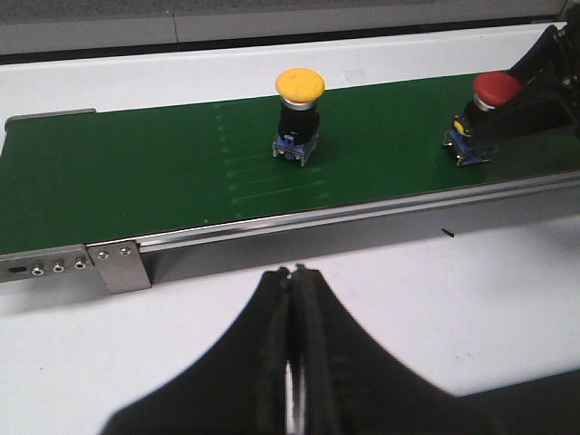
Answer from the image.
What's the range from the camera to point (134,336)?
Approximately 35.2 centimeters.
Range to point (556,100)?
Its depth is about 30.0 centimeters.
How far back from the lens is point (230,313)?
That's 36.9 centimeters.
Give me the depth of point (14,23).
Somewhere near 53.4 centimeters.
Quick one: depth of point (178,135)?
Close to 40.3 centimeters.
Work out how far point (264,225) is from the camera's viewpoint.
It's about 35.4 centimeters away.
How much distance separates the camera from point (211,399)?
It's 6.2 centimeters away.
